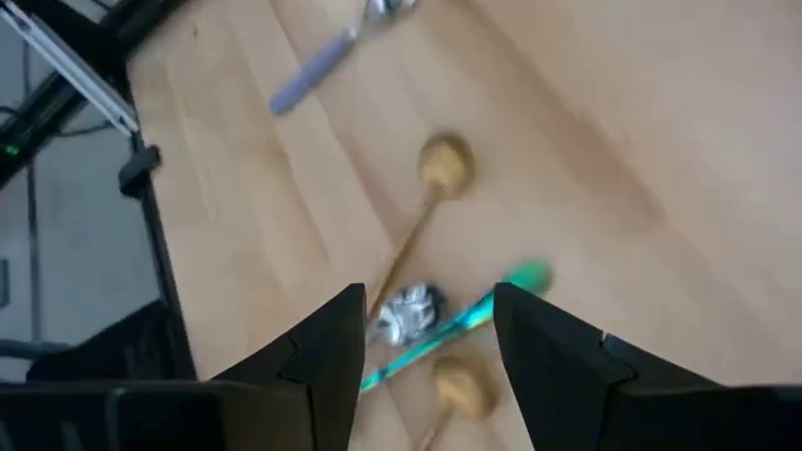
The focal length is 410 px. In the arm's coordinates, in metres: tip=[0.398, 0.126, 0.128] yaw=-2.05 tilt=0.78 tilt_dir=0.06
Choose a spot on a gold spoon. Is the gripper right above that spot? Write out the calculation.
Gold spoon: pixel (446, 157)
Going straight down, the gripper lands at: (527, 324)
Error right in the image ≈ -0.038 m
Error up in the image ≈ 0.101 m
Image right, in the arm's axes = (cos(yaw), sin(yaw)) = (cos(-2.05), sin(-2.05)) = (-0.461, -0.887)
Image up, in the arm's axes = (-sin(yaw), cos(yaw)) = (0.887, -0.461)
Move = error right × image right + error up × image up = -0.038 × (-0.461, -0.887) + 0.101 × (0.887, -0.461) = (0.107, -0.013) m
New position = tip + move = (0.398, 0.126) + (0.107, -0.013) = (0.505, 0.113) m
Distance to move = √(0.107² + (-0.013)²) = 0.108 m
Lined up (within 0.02 m)? 0.108 ≥ 0.02, so no
